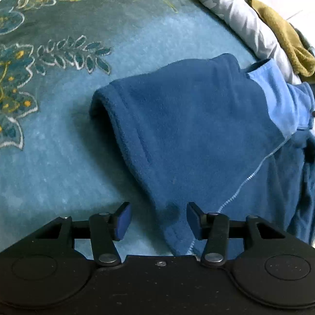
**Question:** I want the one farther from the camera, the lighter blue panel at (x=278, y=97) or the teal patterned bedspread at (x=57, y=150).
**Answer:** lighter blue panel

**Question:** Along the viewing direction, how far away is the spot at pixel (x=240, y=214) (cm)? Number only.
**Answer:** 22.0

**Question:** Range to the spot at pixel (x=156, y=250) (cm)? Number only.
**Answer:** 16.8

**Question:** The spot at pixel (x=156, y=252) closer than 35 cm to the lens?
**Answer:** Yep

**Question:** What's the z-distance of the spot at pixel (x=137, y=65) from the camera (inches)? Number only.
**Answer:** 8.1

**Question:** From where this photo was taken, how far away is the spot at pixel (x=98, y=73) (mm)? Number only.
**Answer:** 181

